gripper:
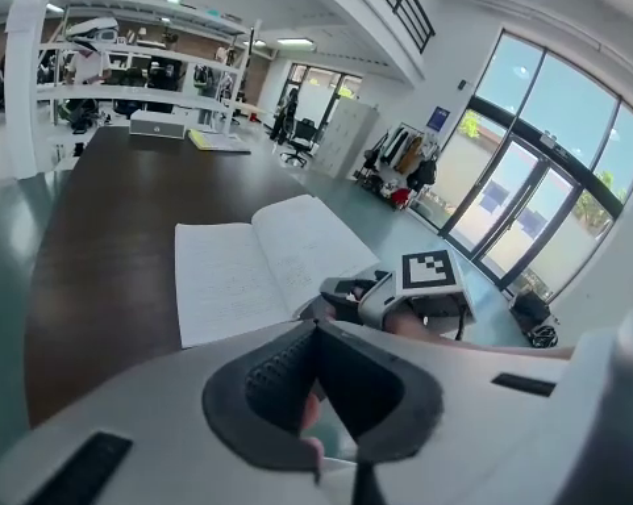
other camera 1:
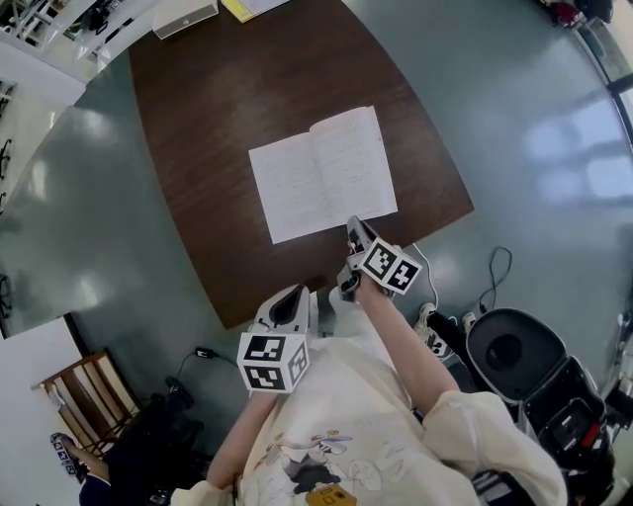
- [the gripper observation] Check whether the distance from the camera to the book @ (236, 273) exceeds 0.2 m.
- yep
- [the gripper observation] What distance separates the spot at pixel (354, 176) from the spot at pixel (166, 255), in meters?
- Looks like 4.55 m.
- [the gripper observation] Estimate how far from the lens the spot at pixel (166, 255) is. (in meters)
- Roughly 0.32 m from the viewpoint.
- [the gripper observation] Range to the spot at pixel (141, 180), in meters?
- Close to 0.42 m.
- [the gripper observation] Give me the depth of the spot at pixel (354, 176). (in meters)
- The camera is 4.35 m from the spot at pixel (354, 176).
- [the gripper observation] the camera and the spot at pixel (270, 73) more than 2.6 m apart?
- yep
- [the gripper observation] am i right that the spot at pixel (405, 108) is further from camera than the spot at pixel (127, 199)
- yep
